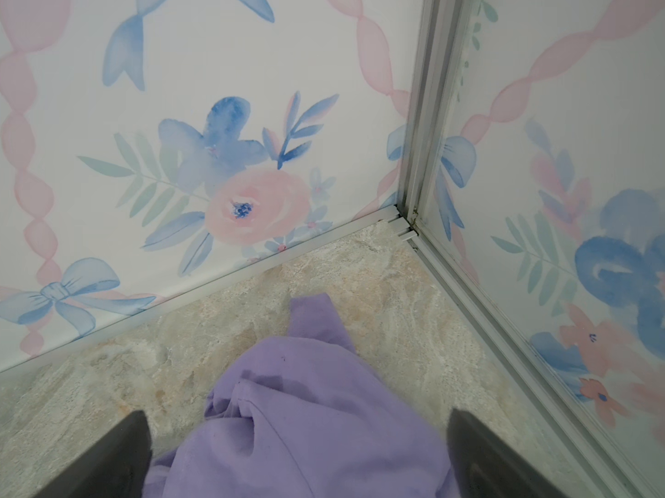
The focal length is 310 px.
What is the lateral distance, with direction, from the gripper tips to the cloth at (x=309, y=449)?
0.9 cm to the right.
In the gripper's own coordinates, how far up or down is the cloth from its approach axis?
12.8 cm down.
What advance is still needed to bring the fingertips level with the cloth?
Approximately 7.4 cm.
